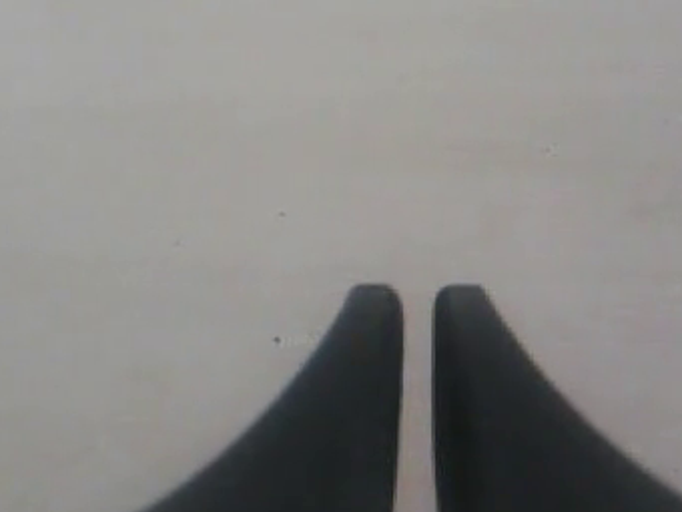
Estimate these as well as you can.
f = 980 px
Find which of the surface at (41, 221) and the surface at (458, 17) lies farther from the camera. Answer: the surface at (458, 17)
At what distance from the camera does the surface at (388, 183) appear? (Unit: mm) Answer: 430 millimetres
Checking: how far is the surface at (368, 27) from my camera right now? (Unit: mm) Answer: 537 millimetres
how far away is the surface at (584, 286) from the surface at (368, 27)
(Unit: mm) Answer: 234 millimetres
